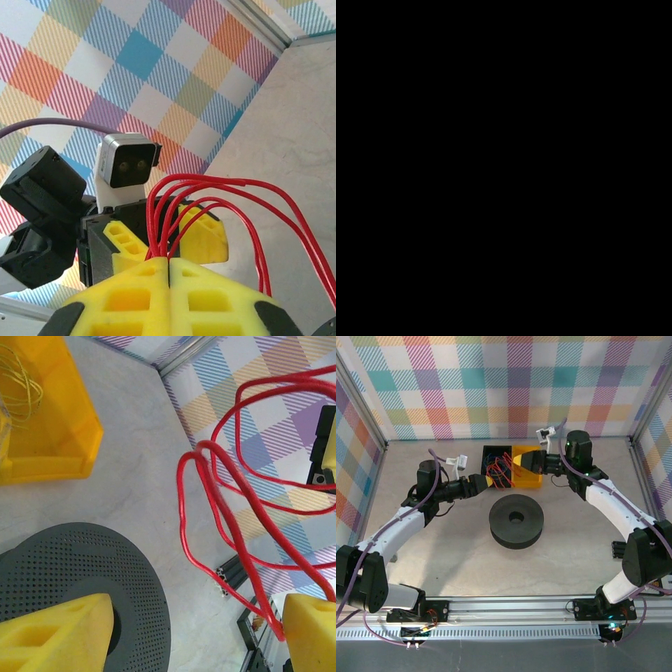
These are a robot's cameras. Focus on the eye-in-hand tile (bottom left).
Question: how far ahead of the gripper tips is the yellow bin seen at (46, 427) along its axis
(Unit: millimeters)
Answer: 295 mm.

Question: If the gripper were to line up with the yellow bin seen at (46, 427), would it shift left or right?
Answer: Left.

